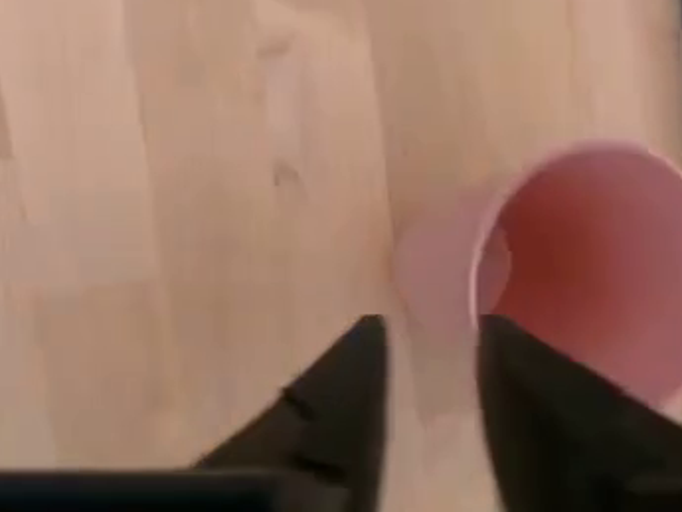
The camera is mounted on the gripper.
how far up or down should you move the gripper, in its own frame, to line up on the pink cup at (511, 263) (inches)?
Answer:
2.0 inches down.
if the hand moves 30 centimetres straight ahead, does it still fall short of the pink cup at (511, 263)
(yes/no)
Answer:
No.
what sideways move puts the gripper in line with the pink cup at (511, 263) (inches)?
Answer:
1.9 inches to the right.
